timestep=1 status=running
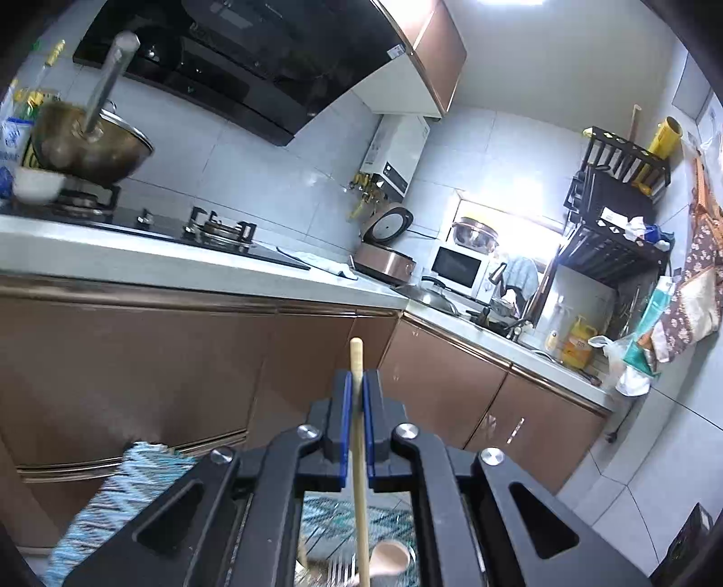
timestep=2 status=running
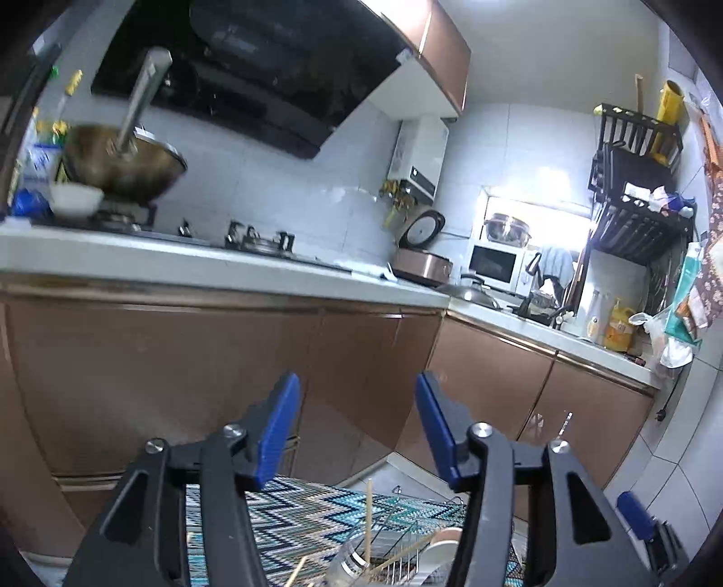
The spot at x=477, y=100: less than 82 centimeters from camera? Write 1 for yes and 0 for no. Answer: 0
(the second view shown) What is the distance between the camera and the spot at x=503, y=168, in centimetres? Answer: 136.5 centimeters or so.
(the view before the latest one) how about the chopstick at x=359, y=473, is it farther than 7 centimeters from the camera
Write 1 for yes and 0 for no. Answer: 1
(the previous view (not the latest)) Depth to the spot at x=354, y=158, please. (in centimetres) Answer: That's 128.4 centimeters.
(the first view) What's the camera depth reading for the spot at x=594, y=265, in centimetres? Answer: 91.9 centimeters from the camera.
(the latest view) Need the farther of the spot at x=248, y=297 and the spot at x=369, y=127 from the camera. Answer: The spot at x=369, y=127.
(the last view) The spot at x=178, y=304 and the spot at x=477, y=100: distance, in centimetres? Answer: About 209.0 centimeters apart.
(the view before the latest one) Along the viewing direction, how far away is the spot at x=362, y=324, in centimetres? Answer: About 82.3 centimeters.
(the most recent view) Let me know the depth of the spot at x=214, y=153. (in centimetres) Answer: Roughly 73.8 centimeters.
